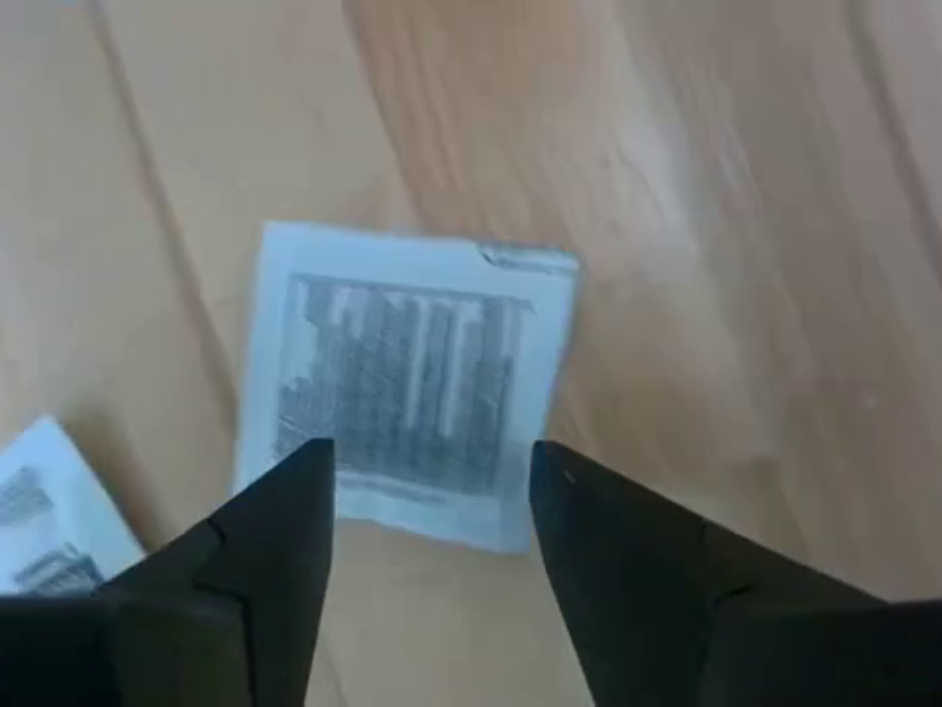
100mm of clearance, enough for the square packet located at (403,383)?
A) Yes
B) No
A)
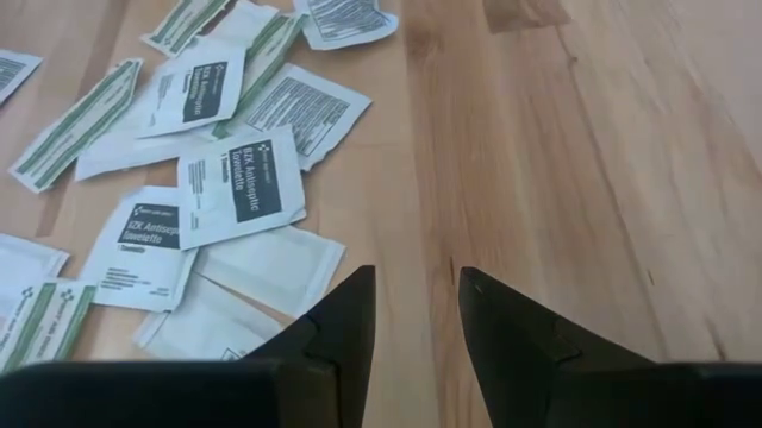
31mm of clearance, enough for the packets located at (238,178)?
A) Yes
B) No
B)
